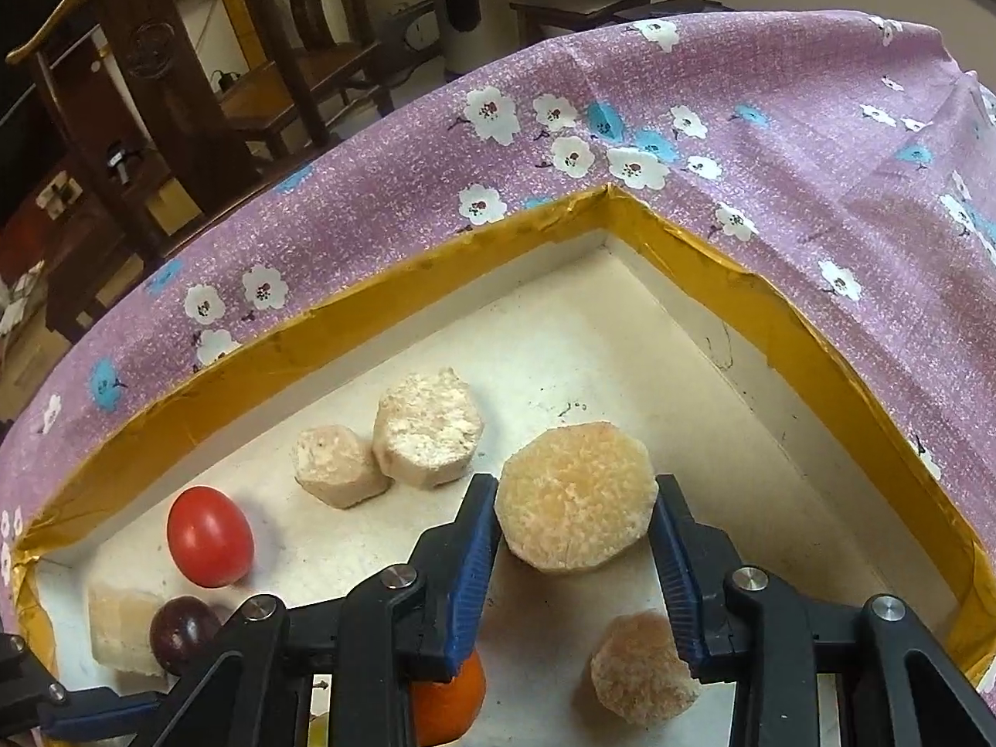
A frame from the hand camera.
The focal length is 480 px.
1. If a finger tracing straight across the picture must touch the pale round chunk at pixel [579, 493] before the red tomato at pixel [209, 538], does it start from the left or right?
Right
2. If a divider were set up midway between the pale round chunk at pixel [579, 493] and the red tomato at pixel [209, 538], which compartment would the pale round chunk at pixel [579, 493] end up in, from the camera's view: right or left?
Right
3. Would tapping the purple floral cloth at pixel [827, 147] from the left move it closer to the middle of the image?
No
